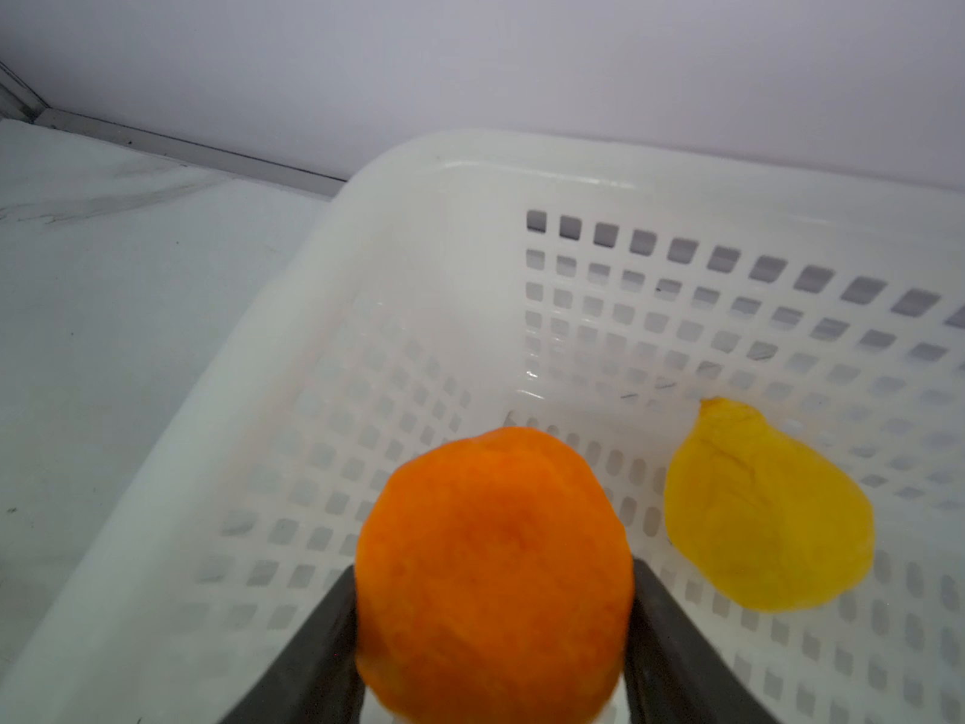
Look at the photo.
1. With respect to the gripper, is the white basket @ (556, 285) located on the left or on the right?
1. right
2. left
1
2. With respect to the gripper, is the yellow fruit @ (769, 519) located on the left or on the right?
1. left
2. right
2
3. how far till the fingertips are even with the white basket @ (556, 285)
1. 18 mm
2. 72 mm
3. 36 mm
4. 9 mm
2
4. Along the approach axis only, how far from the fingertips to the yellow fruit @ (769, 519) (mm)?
21 mm.
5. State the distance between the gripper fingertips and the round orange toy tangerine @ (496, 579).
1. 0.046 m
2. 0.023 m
2
